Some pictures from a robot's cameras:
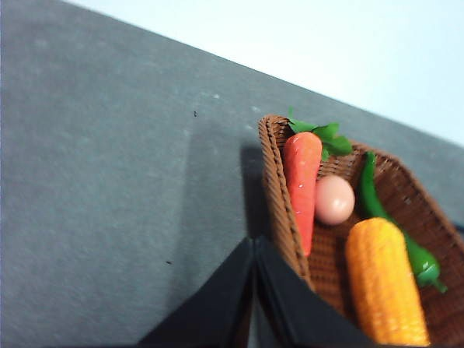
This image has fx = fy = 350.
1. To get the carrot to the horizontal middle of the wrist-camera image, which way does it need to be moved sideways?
left
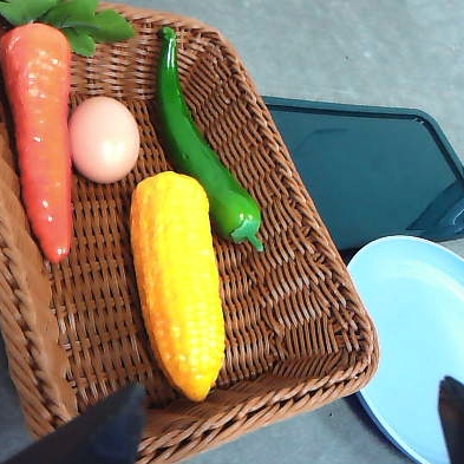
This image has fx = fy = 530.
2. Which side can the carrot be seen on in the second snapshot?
left
